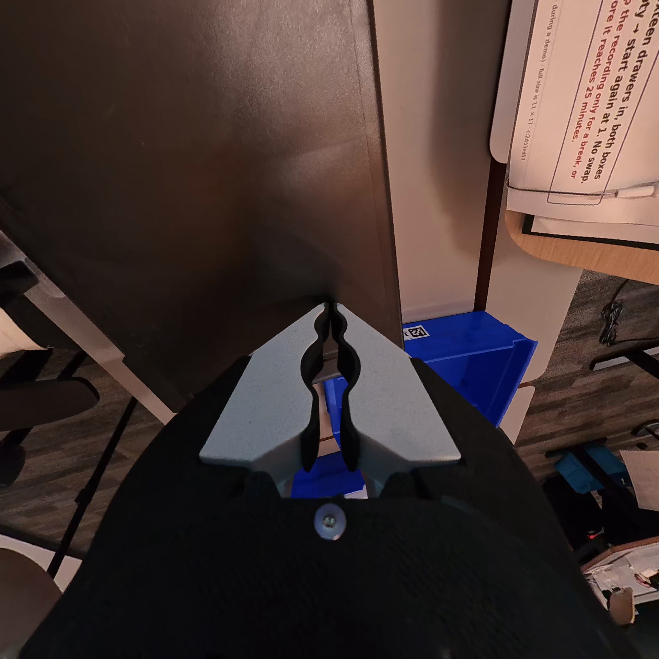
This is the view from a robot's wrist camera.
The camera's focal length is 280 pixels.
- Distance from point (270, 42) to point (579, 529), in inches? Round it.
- 162 inches
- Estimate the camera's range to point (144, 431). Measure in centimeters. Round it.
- 159 centimeters
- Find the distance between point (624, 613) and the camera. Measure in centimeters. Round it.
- 206 centimeters
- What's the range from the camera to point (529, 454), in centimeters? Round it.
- 256 centimeters
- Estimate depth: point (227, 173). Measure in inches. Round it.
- 4 inches
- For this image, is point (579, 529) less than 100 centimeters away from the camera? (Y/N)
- N
